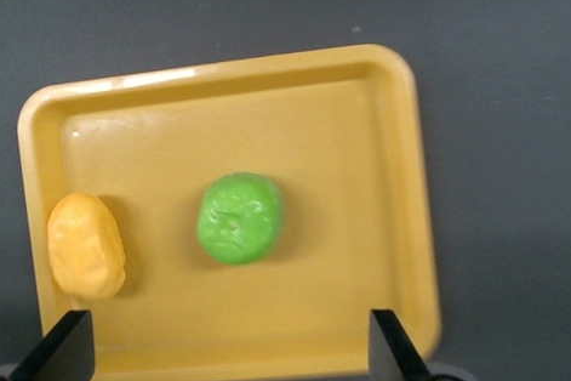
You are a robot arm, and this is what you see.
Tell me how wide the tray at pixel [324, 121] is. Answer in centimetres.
approximately 31.8 centimetres

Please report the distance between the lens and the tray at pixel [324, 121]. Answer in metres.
approximately 0.397 metres

